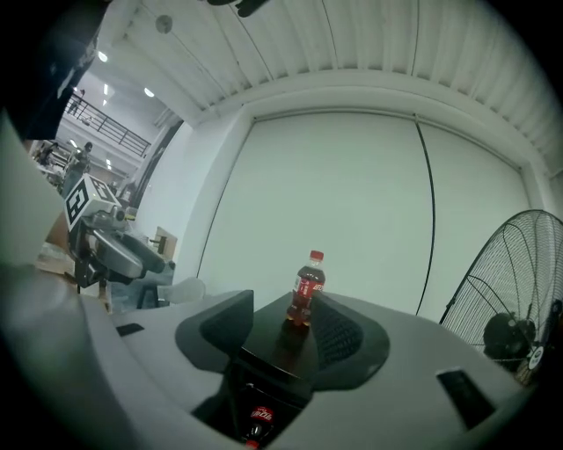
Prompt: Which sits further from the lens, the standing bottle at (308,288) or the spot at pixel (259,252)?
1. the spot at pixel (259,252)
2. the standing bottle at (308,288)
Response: 1

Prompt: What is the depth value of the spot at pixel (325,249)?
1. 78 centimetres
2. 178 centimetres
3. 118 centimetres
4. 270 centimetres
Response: 1

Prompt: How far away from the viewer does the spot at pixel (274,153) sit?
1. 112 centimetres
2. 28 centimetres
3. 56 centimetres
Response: 1

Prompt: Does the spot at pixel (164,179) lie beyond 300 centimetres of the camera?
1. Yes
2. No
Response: 2

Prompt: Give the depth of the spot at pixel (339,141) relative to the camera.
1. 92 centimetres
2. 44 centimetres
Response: 1

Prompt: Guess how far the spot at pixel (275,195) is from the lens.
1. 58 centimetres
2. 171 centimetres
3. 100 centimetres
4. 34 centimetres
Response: 3

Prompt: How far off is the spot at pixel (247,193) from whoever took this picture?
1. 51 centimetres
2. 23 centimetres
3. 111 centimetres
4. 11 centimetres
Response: 3

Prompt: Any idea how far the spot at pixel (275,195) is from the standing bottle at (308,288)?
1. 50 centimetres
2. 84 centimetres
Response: 2

